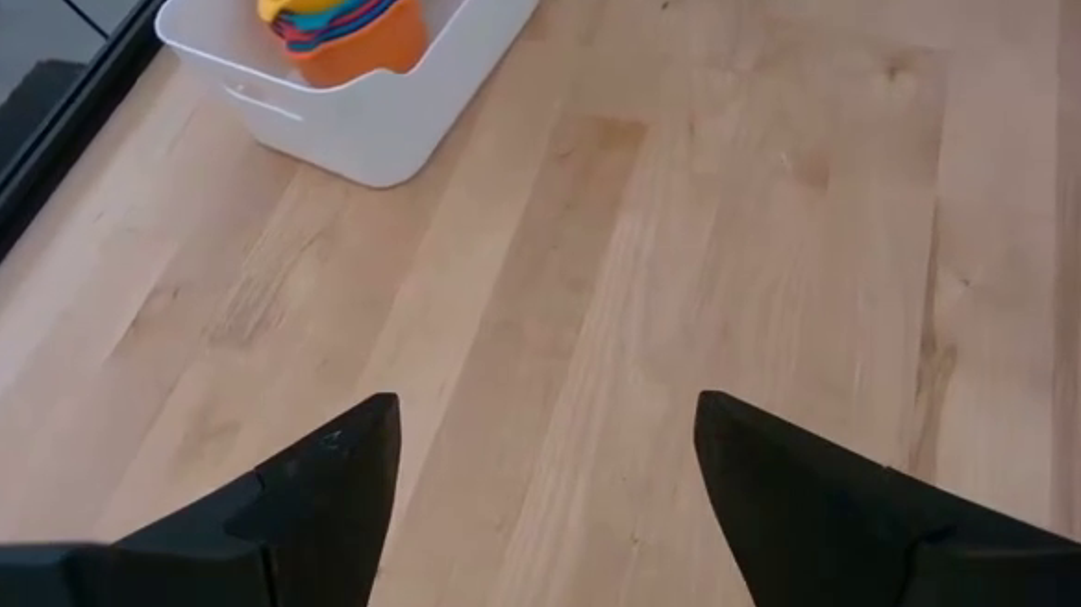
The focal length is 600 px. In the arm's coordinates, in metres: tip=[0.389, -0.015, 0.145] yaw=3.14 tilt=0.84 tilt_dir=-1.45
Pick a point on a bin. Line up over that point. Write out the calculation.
Bin: at (363, 126)
Spot straight below the gripper: (573, 543)
Offset right in the image ≈ -0.088 m
Offset up in the image ≈ 0.187 m
Image right, in the arm's axes = (cos(yaw), sin(yaw)) = (cos(3.14), sin(3.14)) = (-1.000, 0.002)
Image up, in the arm's axes = (-sin(yaw), cos(yaw)) = (-0.002, -1.000)
Move = offset right · image right + offset up · image up = -0.088 · (-1.000, 0.002) + 0.187 · (-0.002, -1.000) = (0.088, -0.187) m
Goal = tip + move = (0.389, -0.015) + (0.088, -0.187) = (0.477, -0.202) m
Length of the move = √(0.088² + (-0.187)²) = 0.207 m
Lined up to begin with (within 0.02 m)? 0.207 ≥ 0.02, so no
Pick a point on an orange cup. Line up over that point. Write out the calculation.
Orange cup: at (387, 43)
Spot straight below the gripper: (573, 543)
Offset right in the image ≈ -0.083 m
Offset up in the image ≈ 0.252 m
Image right, in the arm's axes = (cos(yaw), sin(yaw)) = (cos(3.14), sin(3.14)) = (-1.000, 0.002)
Image up, in the arm's axes = (-sin(yaw), cos(yaw)) = (-0.002, -1.000)
Move = offset right · image right + offset up · image up = -0.083 · (-1.000, 0.002) + 0.252 · (-0.002, -1.000) = (0.082, -0.252) m
Goal = tip + move = (0.389, -0.015) + (0.082, -0.252) = (0.471, -0.267) m
Length of the move = √(0.082² + (-0.252)²) = 0.265 m
Lined up to begin with (within 0.02 m)? 0.265 ≥ 0.02, so no
